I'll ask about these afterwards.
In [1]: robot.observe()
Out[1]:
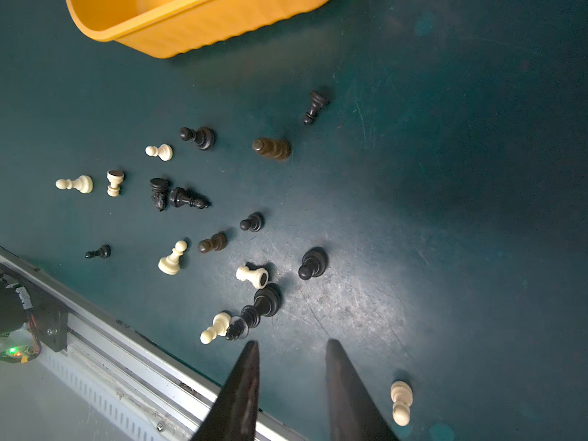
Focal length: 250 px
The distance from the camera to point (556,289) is 6 inches.
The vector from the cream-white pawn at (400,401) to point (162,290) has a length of 10 inches.
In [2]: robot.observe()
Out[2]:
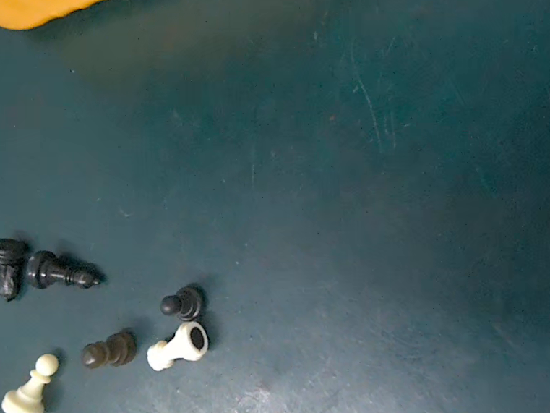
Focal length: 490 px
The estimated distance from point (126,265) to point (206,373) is 3 inches.
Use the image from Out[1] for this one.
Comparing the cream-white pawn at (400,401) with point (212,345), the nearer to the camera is the cream-white pawn at (400,401).
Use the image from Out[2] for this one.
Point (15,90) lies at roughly 12 inches from the camera.
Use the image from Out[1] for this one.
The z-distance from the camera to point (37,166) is 14 inches.
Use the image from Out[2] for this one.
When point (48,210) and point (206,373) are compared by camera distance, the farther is point (48,210).
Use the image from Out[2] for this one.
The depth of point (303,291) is 9 inches.
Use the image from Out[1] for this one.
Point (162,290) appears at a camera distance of 11 inches.
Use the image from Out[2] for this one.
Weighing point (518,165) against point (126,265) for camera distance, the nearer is point (518,165).
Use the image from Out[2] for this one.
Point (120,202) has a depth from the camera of 10 inches.
